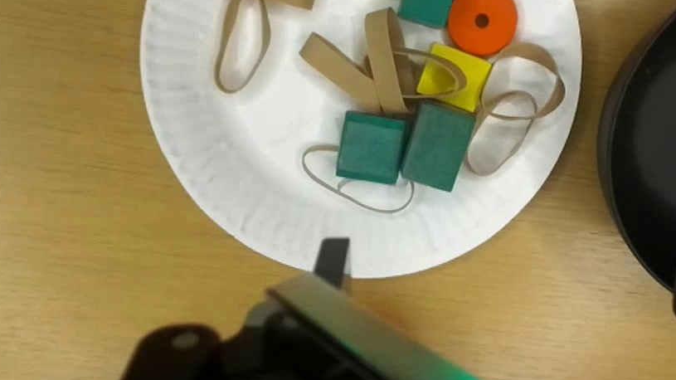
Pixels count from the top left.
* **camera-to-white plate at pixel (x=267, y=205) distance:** 13.5 in
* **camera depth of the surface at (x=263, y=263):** 14.2 in
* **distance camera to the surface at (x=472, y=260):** 13.8 in
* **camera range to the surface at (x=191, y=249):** 14.2 in
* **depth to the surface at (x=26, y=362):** 15.2 in
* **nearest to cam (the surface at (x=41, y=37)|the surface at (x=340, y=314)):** The surface at (x=340, y=314)
